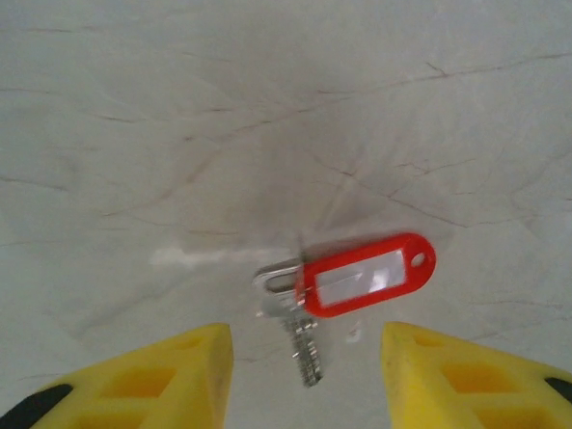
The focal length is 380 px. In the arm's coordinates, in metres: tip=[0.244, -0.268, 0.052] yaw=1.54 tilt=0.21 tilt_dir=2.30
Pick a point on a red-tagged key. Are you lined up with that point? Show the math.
Red-tagged key: pixel (362, 277)
Going straight down, the gripper lands at: (289, 274)
Error right in the picture ≈ 0.024 m
Error up in the picture ≈ -0.001 m
Picture right, in the arm's axes = (cos(yaw), sin(yaw)) = (cos(1.54), sin(1.54)) = (0.031, 1.000)
Picture up, in the arm's axes = (-sin(yaw), cos(yaw)) = (-1.000, 0.031)
Move = error right × picture right + error up × picture up = 0.024 × (0.031, 1.000) + (-0.001) × (-1.000, 0.031) = (0.002, 0.024) m
Target = tip + move = (0.244, -0.268) + (0.002, 0.024) = (0.246, -0.244) m
Distance to move = √(0.002² + 0.024²) = 0.024 m
Lined up (within 0.02 m)? 0.024 ≥ 0.02, so no
